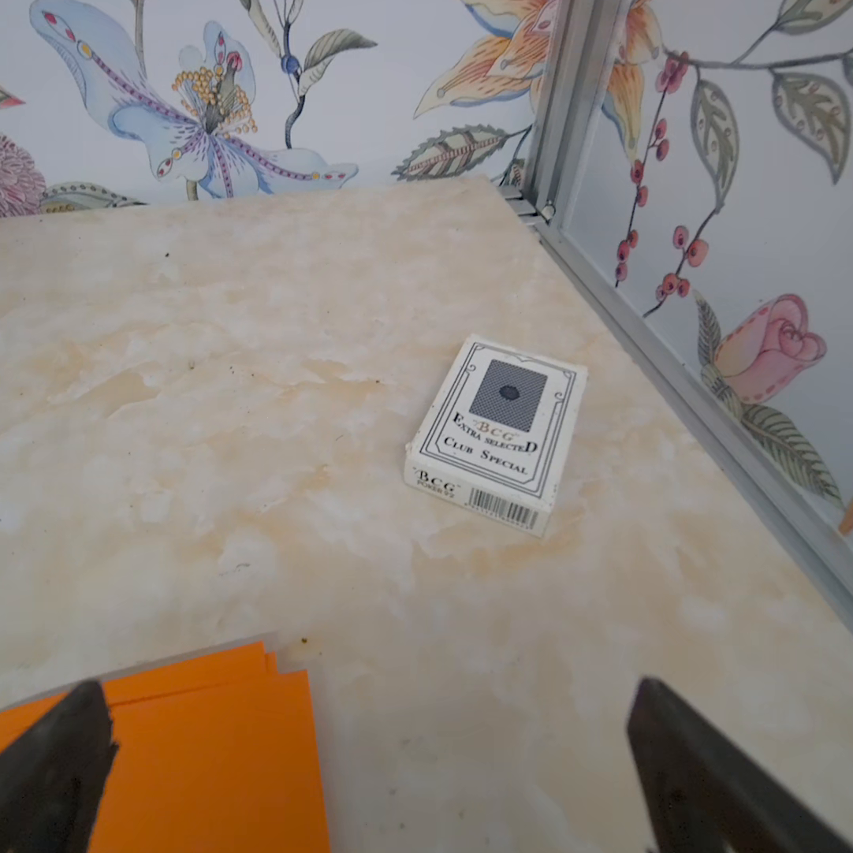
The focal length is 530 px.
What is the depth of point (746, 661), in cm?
19.6
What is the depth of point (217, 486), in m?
0.247
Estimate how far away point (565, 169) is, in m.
0.479
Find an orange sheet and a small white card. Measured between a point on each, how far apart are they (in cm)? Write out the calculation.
Orange sheet: pixel (209, 820), depth ≈ 15.5 cm
Small white card: pixel (488, 452), depth ≈ 24.1 cm
Offset across the image ≈ 13.9 cm
Depth offset = 24.1 - 15.5 = 8.6 cm
Distance = sqrt(offset across the image^2 + depth offset^2) = sqrt(13.9^2 + 8.6^2) = 16.3 cm
